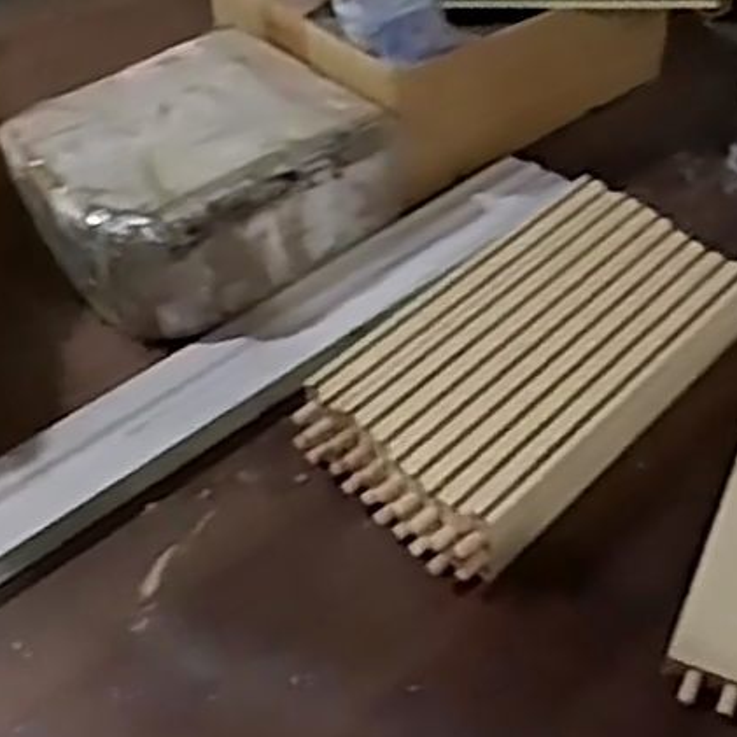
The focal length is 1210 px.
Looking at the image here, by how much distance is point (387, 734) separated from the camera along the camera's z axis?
621 mm

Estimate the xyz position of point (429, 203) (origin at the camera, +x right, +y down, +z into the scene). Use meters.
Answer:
(0.048, -0.127, 0.931)

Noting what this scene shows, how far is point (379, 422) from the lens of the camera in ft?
2.302

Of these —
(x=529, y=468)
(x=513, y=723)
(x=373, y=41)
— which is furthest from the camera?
(x=373, y=41)

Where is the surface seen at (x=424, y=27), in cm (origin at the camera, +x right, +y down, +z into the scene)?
(3.9, -23.7, 84.1)

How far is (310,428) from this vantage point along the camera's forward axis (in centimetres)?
73.2

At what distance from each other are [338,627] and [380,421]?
0.120 metres

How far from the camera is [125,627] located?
67.7 cm

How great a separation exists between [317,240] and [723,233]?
32.9cm

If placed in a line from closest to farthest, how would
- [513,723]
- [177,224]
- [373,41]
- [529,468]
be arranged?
[513,723] < [529,468] < [177,224] < [373,41]

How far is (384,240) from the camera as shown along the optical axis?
0.882 m

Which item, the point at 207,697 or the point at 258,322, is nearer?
the point at 207,697

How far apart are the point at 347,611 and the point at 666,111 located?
0.549 metres

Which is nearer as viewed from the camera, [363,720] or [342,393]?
[363,720]

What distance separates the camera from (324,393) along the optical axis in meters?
0.727

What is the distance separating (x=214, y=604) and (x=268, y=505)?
0.231ft

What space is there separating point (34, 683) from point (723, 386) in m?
0.440

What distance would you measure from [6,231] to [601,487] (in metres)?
0.448

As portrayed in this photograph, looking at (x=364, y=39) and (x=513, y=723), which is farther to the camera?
(x=364, y=39)

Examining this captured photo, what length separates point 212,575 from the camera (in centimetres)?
70.0

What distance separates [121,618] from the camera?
68.2 cm

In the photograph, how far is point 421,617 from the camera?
66.3 cm

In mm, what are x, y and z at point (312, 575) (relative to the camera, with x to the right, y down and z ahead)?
(-32, 118, 692)
